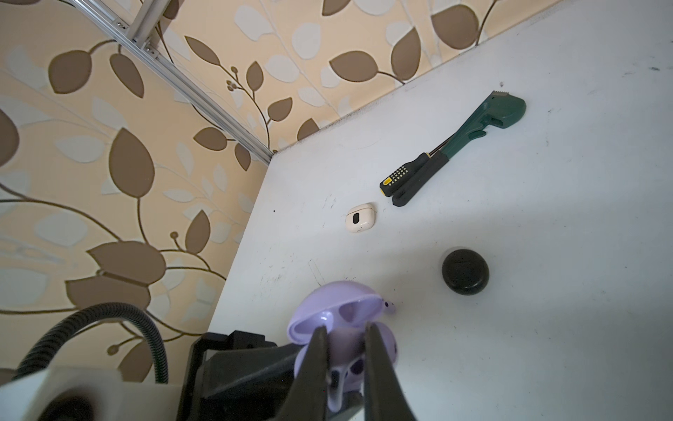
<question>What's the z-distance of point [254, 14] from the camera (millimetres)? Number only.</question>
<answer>510</answer>
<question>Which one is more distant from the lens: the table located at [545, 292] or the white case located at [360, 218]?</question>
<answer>white case</answer>
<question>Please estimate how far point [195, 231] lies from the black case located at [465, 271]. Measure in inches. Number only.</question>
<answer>25.3</answer>
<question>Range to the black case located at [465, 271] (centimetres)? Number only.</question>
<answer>26.8</answer>
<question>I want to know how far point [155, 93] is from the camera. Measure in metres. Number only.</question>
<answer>0.612</answer>
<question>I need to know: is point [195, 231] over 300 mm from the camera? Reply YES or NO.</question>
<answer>YES</answer>
